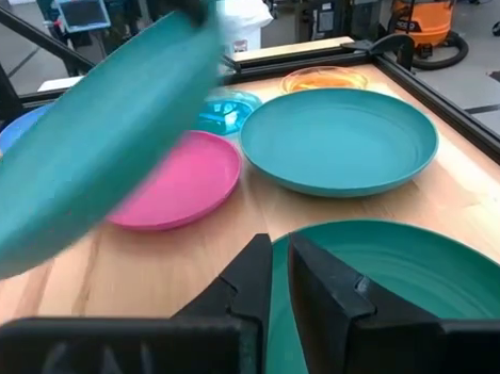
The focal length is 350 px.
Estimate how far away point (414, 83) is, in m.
0.575
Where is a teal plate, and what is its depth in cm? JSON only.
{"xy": [342, 142], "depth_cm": 48.3}
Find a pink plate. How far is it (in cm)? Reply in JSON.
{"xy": [189, 185], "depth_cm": 43.8}
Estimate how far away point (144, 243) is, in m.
0.381
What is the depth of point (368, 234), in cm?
32.7
